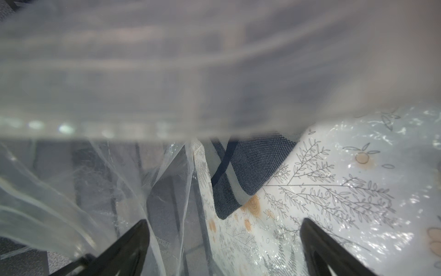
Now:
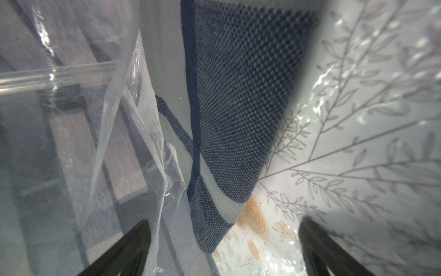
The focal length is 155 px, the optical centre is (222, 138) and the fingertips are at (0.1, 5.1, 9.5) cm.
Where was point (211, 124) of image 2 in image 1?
[244, 152]
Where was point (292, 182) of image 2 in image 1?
[278, 191]
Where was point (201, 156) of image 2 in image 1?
[230, 163]
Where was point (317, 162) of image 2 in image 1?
[290, 187]
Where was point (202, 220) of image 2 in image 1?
[222, 199]
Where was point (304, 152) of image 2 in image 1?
[286, 181]
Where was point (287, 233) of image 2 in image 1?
[270, 215]
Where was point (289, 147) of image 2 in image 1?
[280, 176]
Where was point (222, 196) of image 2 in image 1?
[240, 189]
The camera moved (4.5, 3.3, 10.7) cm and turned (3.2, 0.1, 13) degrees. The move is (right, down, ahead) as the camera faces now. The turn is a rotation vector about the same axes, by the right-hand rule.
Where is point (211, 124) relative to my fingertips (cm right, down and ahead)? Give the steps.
Same point in image 1: (244, 152)
Lens distortion: small
Corrected for the turn = (244, 152) rotated by (-3.2, -0.1, -13) degrees = (247, 155)
Parallax in x = 247 - 211 = 36 px
Pixels from centre = 247 - 222 = 25 px
Depth = (focal length * move right - pixels from centre * move ahead) / parallax = (155 * 4.5 - 25 * 10.7) / 36 = (697.5 - 267.5) / 36 = 430 / 36 = 11.9 cm
Right of the camera = (x - centre x) * depth / focal length = (211 - 222) * 11.9 / 155 = -0.8 cm
Down from the camera = (y - centre y) * depth / focal length = (124 - 138) * 11.9 / 155 = -1.1 cm
From the fingertips = (right, down, depth) - fingertips = (-0.8, -1.1, 11.9) - (0.1, 5.1, 9.5) = (-0.9, -6.2, 2.4) cm
Would closing now pinch that exact spot? no
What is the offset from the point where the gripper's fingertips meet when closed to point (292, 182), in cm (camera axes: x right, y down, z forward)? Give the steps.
Same point in image 1: (278, 191)
Lens distortion: small
Corrected for the turn = (278, 191) rotated by (-3.2, -0.1, -13) degrees = (290, 186)
Parallax in y = 186 - 182 = 4 px, too small to triangulate
Estimated depth ≈ 9.4 cm
Right of the camera ≈ 4.3 cm
Down from the camera ≈ 2.4 cm
From the fingertips = (right, down, depth) - fingertips = (4.3, 2.4, 9.4) - (0.1, 5.1, 9.5) = (4.2, -2.7, -0.1) cm
Would closing now pinch that exact spot? no
